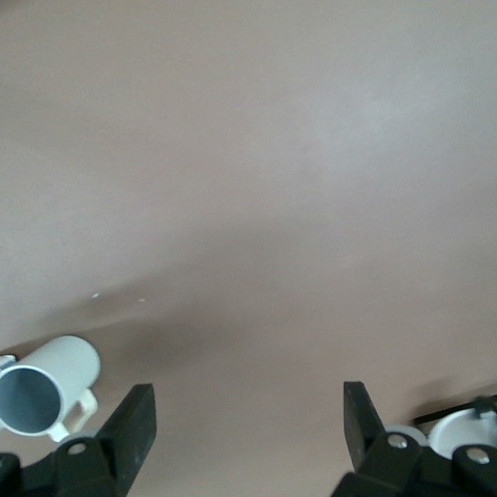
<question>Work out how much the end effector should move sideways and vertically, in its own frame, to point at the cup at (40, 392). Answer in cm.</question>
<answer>26.5 to the left / 14.5 down</answer>
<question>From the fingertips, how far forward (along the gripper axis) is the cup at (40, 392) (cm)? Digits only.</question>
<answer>29.5</answer>
